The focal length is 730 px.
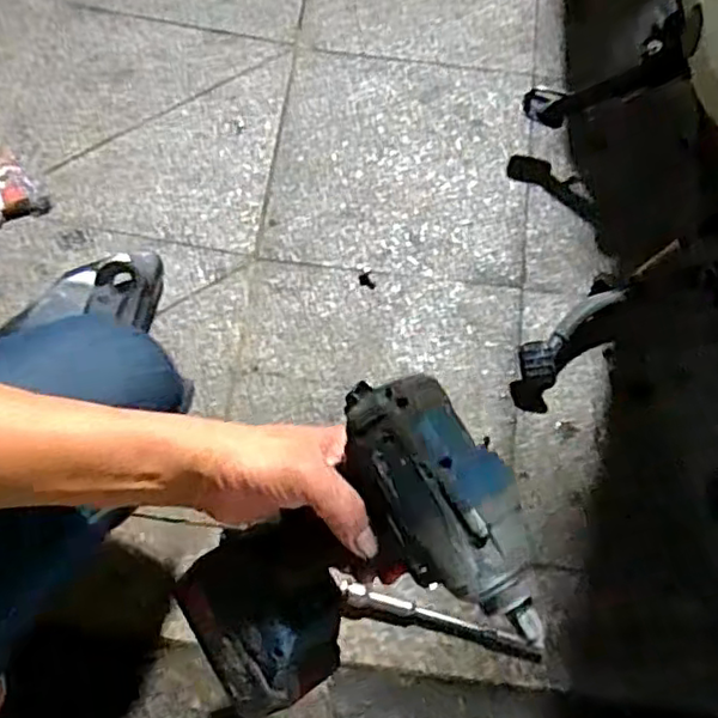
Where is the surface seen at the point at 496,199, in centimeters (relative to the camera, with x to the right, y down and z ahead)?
(16.0, -18.7, 85.3)

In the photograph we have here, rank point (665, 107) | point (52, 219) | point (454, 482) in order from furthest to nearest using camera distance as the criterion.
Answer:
point (52, 219) > point (665, 107) > point (454, 482)

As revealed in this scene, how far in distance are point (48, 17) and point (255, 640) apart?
0.824 meters

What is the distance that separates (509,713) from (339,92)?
2.326 feet

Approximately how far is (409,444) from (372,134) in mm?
583

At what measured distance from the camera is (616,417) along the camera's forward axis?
75.1 cm

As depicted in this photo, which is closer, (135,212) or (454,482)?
(454,482)

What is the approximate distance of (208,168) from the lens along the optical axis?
0.849 m

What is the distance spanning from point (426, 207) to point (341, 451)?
0.479 meters

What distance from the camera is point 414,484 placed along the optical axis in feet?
1.251

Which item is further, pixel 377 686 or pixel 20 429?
pixel 377 686

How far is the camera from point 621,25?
35.31 inches

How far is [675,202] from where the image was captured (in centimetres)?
76.1

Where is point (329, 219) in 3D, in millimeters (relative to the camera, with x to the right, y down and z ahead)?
(-33, -160, 840)

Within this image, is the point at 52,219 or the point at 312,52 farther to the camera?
the point at 312,52

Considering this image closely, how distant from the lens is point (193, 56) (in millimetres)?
905

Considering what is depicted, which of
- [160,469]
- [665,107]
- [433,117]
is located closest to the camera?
[160,469]

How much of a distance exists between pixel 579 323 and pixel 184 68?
1.836ft

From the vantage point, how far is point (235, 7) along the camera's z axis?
3.083 feet

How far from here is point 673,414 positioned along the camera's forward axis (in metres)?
0.728

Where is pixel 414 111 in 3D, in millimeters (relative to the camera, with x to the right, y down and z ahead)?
(68, -300, 891)

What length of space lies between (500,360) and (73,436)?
1.608ft

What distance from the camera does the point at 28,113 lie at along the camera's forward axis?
2.794 feet
